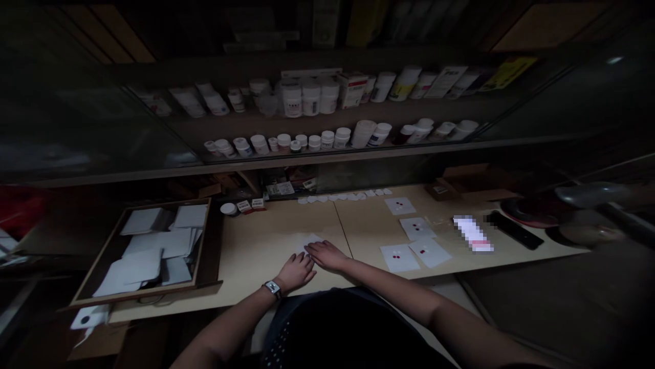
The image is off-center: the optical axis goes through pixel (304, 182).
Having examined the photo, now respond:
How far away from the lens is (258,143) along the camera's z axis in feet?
1.363

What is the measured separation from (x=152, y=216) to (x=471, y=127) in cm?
105.3

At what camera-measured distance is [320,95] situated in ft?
1.081

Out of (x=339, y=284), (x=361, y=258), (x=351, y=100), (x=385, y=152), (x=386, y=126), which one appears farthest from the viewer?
(x=339, y=284)

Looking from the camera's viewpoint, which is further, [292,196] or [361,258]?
[292,196]

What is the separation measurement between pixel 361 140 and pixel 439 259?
589 millimetres

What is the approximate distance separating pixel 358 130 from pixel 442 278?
161.8cm

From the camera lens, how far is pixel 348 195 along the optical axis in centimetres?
69.8

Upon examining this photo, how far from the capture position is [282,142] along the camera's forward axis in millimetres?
409

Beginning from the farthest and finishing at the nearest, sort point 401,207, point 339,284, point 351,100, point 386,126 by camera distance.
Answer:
point 339,284, point 401,207, point 386,126, point 351,100

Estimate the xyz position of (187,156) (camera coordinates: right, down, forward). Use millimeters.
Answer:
(-295, -88, 409)

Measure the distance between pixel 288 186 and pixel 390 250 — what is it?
0.487 meters

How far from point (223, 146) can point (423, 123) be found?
0.519 m

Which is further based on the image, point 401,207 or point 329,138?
point 401,207

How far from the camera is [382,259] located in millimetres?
551

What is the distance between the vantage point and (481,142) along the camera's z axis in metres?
0.450

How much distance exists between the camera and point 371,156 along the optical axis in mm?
449

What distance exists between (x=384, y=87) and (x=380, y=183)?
1.620 feet

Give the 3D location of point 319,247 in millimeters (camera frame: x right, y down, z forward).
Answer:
(47, 273, 514)

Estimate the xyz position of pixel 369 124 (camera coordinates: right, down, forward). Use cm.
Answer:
(16.1, -19.2, 40.0)

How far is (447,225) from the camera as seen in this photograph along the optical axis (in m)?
0.617

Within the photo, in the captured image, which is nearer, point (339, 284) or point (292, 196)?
point (292, 196)

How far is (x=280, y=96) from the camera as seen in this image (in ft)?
1.075
